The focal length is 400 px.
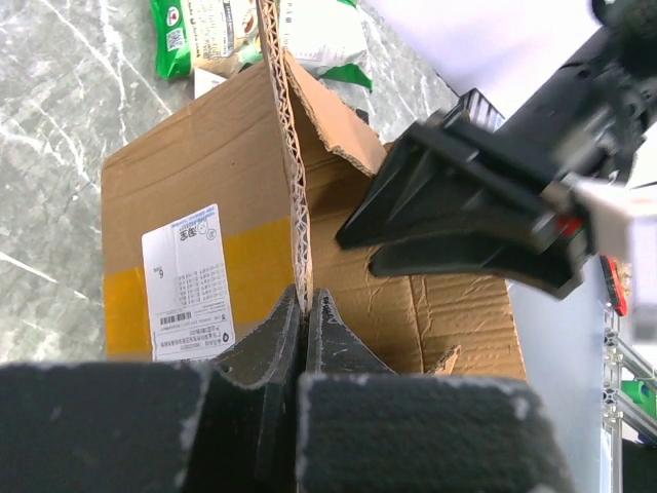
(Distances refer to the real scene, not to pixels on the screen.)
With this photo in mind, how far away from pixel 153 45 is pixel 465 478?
492 millimetres

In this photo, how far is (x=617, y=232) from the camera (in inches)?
6.43

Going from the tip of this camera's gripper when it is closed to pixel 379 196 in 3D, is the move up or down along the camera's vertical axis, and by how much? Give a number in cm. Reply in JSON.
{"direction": "up", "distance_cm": 4.8}

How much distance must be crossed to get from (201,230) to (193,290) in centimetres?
3.6

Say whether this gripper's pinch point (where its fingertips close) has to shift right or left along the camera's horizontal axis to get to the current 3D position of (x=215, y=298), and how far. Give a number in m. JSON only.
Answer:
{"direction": "left", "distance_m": 0.057}

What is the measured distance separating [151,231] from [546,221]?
23.5 cm

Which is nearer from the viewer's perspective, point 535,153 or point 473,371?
point 535,153

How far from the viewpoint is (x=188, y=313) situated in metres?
0.237

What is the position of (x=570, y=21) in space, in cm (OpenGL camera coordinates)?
(37.6, 35.2, -61.4)

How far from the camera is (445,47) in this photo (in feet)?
2.330

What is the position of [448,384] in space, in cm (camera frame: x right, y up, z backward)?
(1.0, -1.1, -3.3)

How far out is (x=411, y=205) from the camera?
0.218m

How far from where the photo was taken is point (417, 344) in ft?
1.048

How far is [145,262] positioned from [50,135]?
6.98 inches

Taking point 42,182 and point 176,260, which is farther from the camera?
point 42,182

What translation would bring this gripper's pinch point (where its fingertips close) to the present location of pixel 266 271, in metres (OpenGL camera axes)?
(-0.025, 0.006, -0.058)

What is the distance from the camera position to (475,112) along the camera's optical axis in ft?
2.445

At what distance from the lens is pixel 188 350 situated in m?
0.232

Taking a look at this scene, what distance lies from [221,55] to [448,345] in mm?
351

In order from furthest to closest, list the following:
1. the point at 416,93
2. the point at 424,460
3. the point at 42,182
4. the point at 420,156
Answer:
the point at 416,93, the point at 42,182, the point at 420,156, the point at 424,460

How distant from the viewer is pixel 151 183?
279 millimetres

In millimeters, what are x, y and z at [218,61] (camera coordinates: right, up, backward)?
(-112, 192, -409)

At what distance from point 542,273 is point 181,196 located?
0.714 ft

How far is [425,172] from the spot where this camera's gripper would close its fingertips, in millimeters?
107

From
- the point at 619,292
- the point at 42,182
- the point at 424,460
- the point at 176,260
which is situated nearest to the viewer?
the point at 424,460

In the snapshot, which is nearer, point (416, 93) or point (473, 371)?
point (473, 371)

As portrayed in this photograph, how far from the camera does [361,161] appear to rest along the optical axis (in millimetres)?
222
